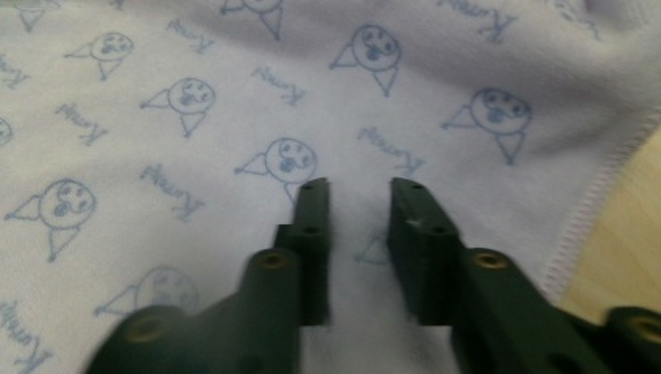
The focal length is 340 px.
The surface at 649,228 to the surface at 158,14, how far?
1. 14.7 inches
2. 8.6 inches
2. 8.6 inches
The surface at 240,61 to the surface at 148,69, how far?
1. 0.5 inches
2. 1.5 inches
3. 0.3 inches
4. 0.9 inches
2. 1.5 inches
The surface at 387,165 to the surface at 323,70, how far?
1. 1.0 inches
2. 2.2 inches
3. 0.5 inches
2. 2.2 inches
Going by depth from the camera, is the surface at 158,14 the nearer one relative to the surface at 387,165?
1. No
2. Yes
1. No
